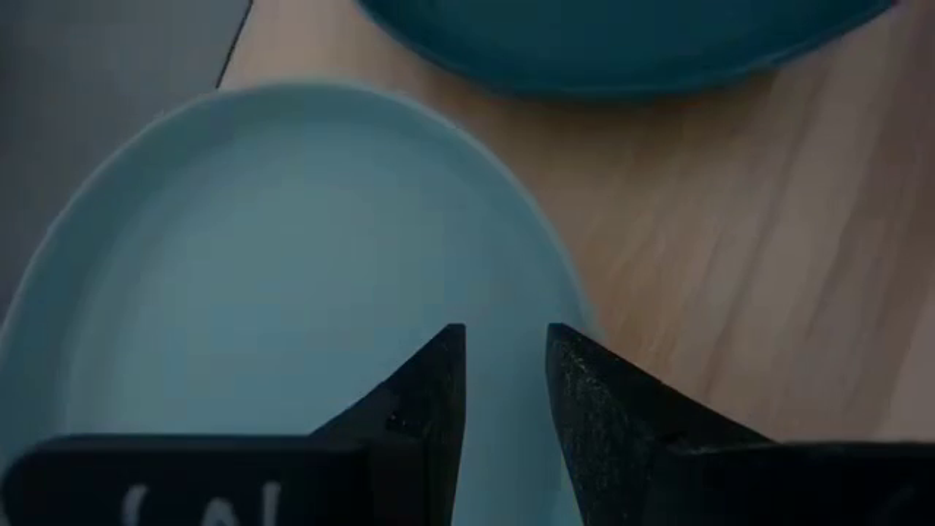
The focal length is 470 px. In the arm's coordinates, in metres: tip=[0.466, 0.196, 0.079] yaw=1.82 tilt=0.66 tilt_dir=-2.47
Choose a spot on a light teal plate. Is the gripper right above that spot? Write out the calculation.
Light teal plate: pixel (278, 278)
Going straight down, the gripper lands at: (541, 358)
Offset right in the picture ≈ -0.094 m
Offset up in the picture ≈ 0.030 m
Picture right, in the arm's axes = (cos(yaw), sin(yaw)) = (cos(1.82), sin(1.82)) = (-0.247, 0.969)
Picture up, in the arm's axes = (-sin(yaw), cos(yaw)) = (-0.969, -0.247)
Move = offset right × picture right + offset up × picture up = -0.094 × (-0.247, 0.969) + 0.030 × (-0.969, -0.247) = (-0.006, -0.098) m
Target = tip + move = (0.466, 0.196) + (-0.006, -0.098) = (0.460, 0.098) m
Distance to move = √((-0.006)² + (-0.098)²) = 0.098 m
Lined up (within 0.02 m)? 0.098 ≥ 0.02, so no
